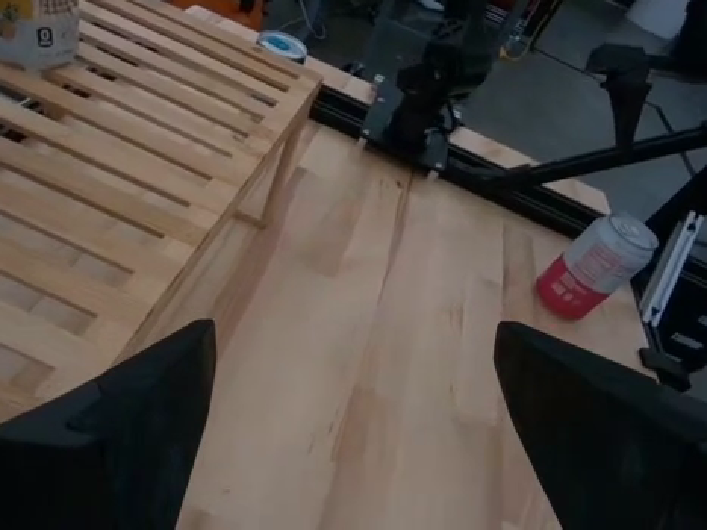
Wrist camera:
Distance from the fingertips to the white canned beverage at [23, 15]: 26 cm.
